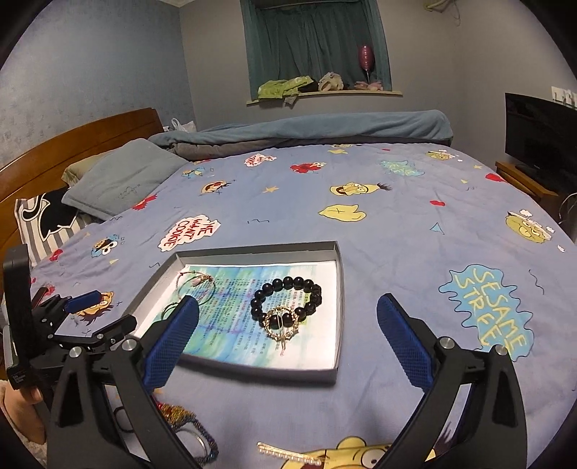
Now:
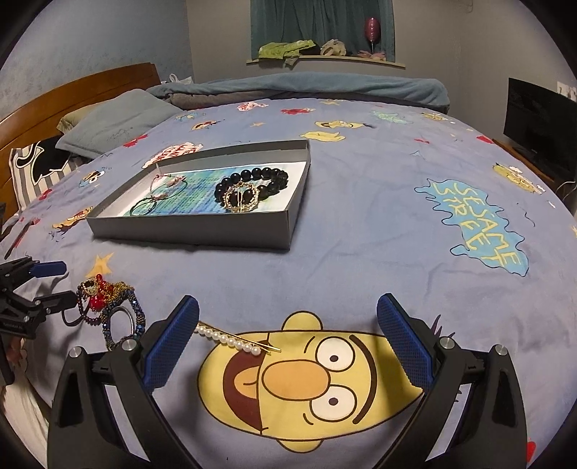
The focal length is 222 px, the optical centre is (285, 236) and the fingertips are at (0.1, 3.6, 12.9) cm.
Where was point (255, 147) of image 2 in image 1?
[282, 247]
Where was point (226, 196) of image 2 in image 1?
[266, 320]
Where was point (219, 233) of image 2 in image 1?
[273, 375]
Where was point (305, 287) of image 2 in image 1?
[354, 419]
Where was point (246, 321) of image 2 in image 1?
[308, 445]
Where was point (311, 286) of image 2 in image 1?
[358, 418]
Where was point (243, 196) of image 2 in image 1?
[283, 321]
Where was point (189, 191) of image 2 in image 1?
[220, 298]
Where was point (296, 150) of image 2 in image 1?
[324, 251]
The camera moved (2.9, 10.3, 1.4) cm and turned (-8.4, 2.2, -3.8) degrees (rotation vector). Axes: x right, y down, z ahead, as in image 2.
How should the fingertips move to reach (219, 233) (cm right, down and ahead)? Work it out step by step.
Same point in image 1: (273, 375)
Lens distortion: too large to triangulate
Depth by eye ≈ 17.8 cm
Right of the camera = (x - centre x) × depth / focal length = (219 - 285) × 17.8 / 222 = -5.3 cm
Down from the camera = (y - centre y) × depth / focal length = (233 - 236) × 17.8 / 222 = -0.2 cm
From the fingertips = (right, down, depth) - fingertips = (-5.3, -0.2, 17.8) - (0.1, 3.6, 12.9) = (-5.4, -3.8, 4.9) cm
Would closing now pinch that exact spot? no
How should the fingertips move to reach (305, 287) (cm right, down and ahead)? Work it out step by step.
Same point in image 1: (354, 419)
Lens distortion: too large to triangulate
Depth by eye ≈ 14.3 cm
Right of the camera = (x - centre x) × depth / focal length = (305 - 285) × 14.3 / 222 = 1.3 cm
Down from the camera = (y - centre y) × depth / focal length = (287 - 236) × 14.3 / 222 = 3.3 cm
From the fingertips = (right, down, depth) - fingertips = (1.3, 3.3, 14.3) - (0.1, 3.6, 12.9) = (1.2, -0.3, 1.4) cm
Would closing now pinch that exact spot? maybe
